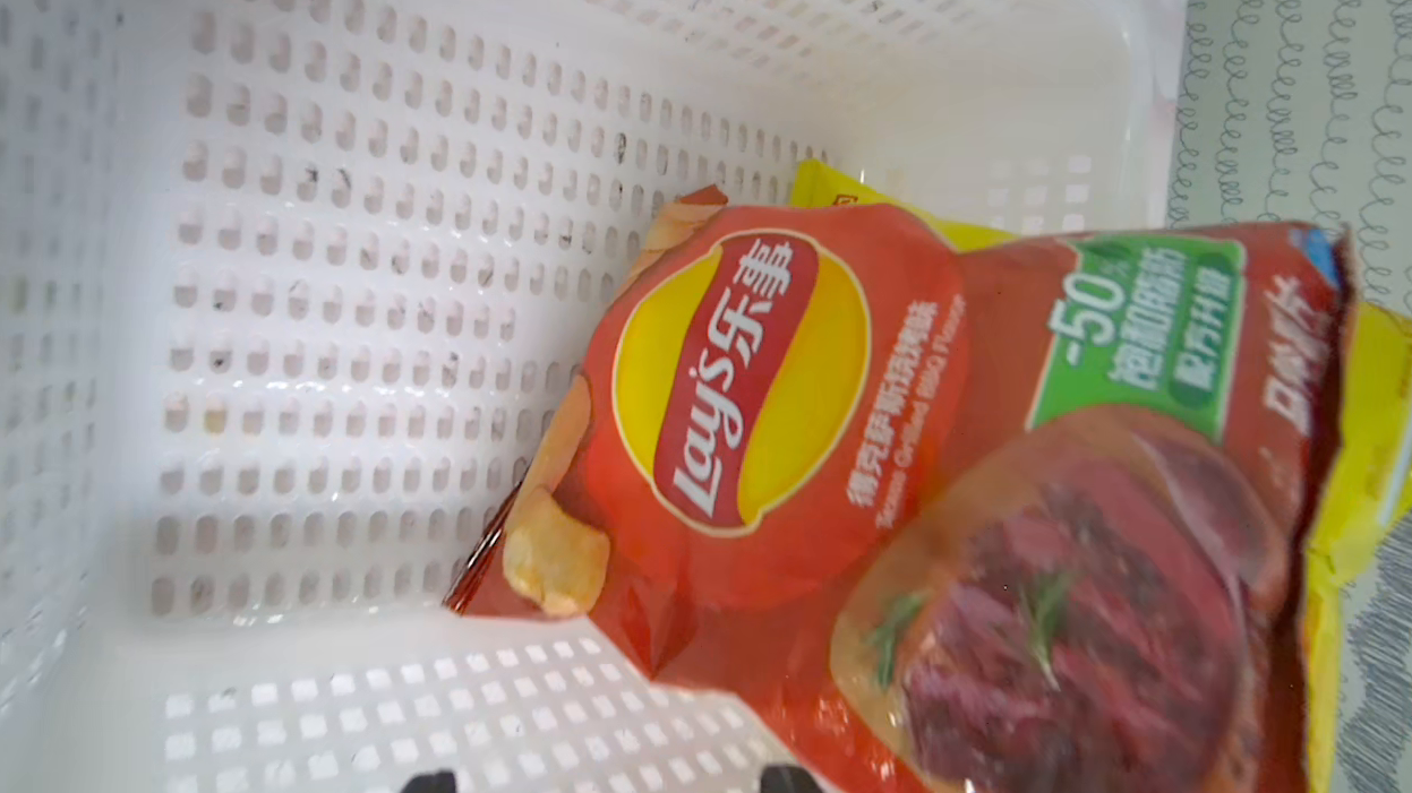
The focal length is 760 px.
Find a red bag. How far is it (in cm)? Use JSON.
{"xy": [921, 493], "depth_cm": 16.0}
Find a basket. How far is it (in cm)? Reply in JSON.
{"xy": [256, 45], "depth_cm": 20.9}
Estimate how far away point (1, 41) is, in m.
0.128
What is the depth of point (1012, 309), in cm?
16.7
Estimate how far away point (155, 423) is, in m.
0.205
